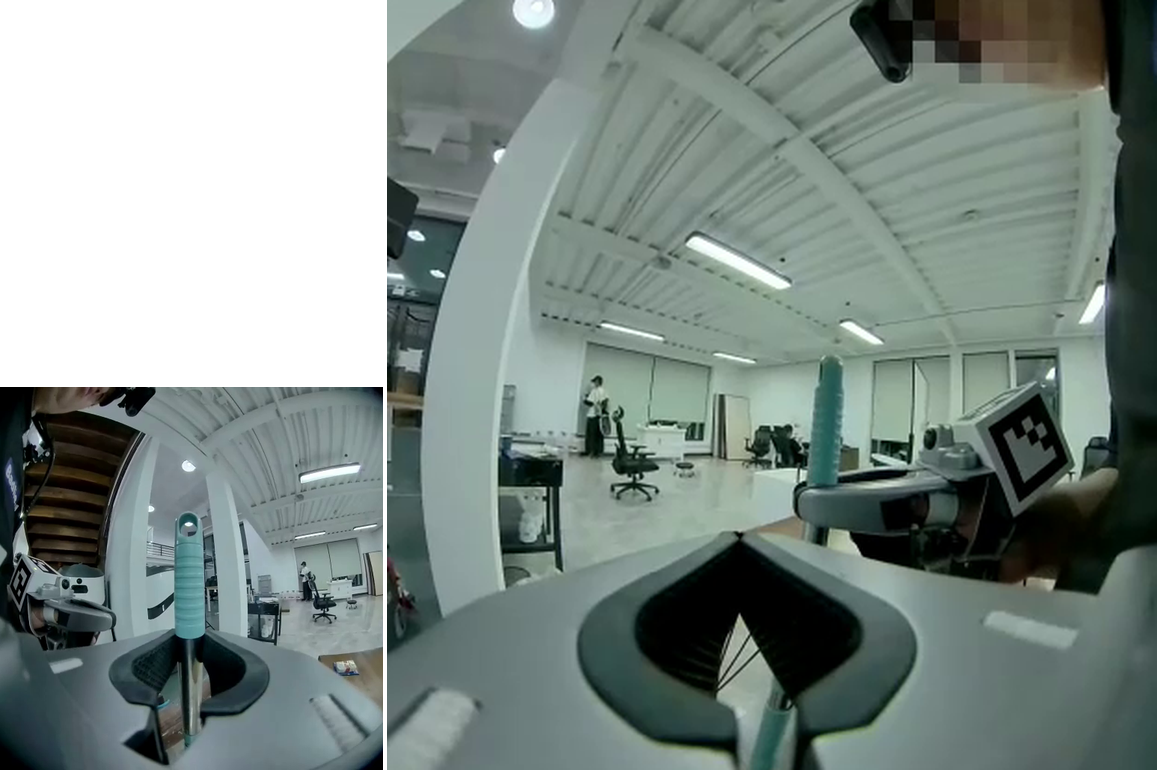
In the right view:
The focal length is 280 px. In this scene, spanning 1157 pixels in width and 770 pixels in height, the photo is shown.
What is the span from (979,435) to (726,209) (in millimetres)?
2565

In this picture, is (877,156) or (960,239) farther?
(960,239)

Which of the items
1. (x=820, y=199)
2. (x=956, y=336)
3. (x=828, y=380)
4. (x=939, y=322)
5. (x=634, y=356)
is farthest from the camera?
(x=634, y=356)

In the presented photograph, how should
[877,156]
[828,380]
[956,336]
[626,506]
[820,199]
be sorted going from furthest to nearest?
[956,336]
[626,506]
[820,199]
[877,156]
[828,380]

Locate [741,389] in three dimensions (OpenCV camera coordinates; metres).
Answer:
(-0.627, 0.092, 5.717)

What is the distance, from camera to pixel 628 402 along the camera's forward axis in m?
4.94

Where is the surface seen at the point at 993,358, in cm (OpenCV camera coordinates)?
(368.9, -47.2, 410.1)

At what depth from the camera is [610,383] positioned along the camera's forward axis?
4.82 meters

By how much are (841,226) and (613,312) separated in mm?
3724

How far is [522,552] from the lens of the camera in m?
0.97

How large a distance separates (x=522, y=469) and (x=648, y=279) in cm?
299.4

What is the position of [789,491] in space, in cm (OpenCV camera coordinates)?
(19.1, 106.7, 269.3)

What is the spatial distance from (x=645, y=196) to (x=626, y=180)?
20.3cm

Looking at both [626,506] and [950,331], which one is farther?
[950,331]

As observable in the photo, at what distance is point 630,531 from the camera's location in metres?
2.16

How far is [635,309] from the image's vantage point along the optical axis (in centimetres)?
435.9

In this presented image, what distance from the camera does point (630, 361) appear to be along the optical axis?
4.92m

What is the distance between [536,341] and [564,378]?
0.95 meters

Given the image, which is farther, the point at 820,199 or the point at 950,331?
the point at 950,331

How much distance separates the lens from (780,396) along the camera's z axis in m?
5.41

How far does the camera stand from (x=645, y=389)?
5.02 meters

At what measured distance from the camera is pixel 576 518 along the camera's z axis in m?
2.15

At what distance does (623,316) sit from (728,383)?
2.37 meters
